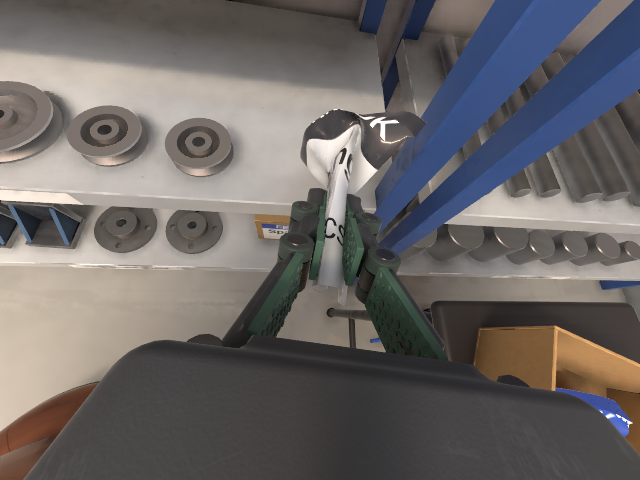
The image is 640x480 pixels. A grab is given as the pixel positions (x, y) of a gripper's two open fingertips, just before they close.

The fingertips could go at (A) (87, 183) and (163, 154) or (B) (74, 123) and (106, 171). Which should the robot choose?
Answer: B

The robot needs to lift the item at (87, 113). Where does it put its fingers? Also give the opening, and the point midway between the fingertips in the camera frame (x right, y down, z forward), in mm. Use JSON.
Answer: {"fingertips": [[76, 156], [145, 123]], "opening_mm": 90, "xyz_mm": [-268, -130, 323]}

